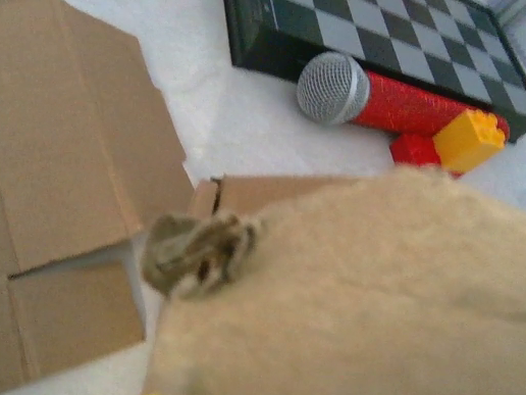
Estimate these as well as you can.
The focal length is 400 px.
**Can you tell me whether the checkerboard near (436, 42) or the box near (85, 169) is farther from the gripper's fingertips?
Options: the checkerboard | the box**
the checkerboard

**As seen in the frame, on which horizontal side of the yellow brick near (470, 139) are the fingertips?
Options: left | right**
left

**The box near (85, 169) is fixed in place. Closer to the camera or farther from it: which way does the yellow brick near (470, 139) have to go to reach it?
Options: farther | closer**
closer

